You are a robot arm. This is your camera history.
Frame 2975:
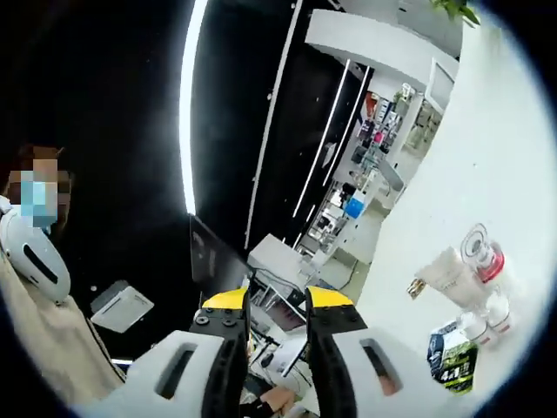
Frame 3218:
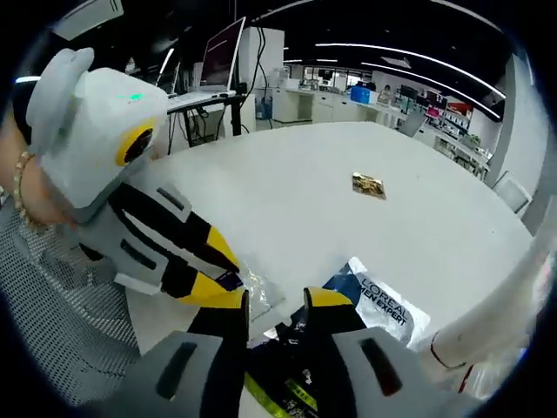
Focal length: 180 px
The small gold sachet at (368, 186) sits 0.3 m from the camera.
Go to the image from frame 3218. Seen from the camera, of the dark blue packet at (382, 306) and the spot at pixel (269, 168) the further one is the spot at pixel (269, 168).
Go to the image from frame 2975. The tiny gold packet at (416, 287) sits 0.4 m from the camera.
